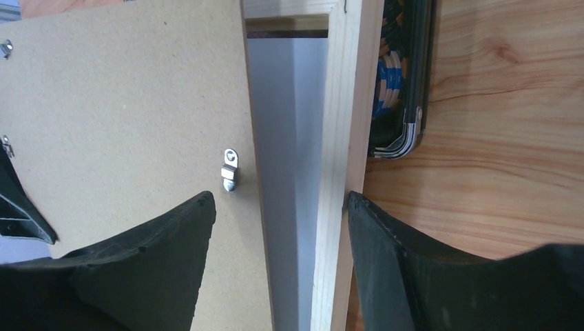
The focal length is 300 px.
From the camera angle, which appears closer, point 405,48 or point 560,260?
point 560,260

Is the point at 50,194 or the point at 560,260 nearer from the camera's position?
the point at 560,260

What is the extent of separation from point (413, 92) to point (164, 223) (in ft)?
0.41

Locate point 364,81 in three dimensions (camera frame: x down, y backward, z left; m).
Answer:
(-0.036, -0.129, -0.033)

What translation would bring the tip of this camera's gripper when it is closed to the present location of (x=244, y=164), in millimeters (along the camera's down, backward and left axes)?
(-18, -11, 18)

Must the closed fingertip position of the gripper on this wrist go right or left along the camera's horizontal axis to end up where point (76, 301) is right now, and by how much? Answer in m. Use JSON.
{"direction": "left", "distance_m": 0.035}

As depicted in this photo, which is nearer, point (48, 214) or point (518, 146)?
point (518, 146)

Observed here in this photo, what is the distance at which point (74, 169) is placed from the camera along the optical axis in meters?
0.26

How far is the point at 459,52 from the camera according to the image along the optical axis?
0.511 feet

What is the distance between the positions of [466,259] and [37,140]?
1.122ft

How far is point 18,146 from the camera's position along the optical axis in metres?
0.29

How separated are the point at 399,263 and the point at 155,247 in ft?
0.22

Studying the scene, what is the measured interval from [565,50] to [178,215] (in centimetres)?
18.0

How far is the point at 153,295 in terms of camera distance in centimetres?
8.6

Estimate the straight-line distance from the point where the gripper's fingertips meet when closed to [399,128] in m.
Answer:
0.07

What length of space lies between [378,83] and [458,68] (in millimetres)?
48

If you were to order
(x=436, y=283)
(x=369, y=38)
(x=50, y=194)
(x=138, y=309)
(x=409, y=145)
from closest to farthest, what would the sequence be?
(x=436, y=283) < (x=138, y=309) < (x=369, y=38) < (x=409, y=145) < (x=50, y=194)

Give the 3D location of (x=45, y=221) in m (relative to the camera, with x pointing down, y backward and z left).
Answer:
(0.060, -0.307, 0.257)

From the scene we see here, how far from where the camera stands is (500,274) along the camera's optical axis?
42 millimetres

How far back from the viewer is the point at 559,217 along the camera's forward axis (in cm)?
14.1

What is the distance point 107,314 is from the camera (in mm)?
65

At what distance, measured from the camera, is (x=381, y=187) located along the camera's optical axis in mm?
196

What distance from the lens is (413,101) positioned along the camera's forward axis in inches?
5.61

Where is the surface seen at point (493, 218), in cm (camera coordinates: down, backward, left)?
(3.0, -15.8, -11.0)

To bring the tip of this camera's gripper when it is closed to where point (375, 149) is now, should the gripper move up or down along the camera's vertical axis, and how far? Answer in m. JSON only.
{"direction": "up", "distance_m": 0.026}

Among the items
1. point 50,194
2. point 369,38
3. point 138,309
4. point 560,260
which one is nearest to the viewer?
point 560,260
